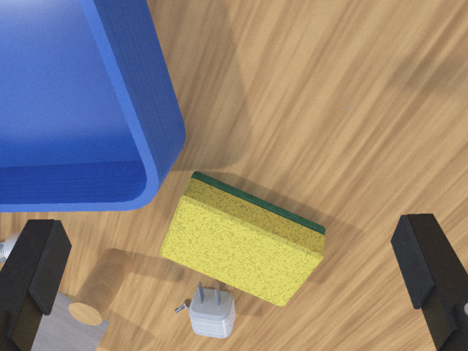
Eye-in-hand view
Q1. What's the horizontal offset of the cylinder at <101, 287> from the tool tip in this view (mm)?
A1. 89 millimetres left

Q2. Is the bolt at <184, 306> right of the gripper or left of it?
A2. left

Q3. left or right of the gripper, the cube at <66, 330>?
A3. left

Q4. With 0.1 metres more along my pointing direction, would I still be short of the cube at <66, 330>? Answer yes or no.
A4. no

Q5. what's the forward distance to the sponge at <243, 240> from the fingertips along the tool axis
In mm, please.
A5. 64 millimetres

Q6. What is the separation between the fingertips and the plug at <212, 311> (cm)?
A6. 18.4 centimetres

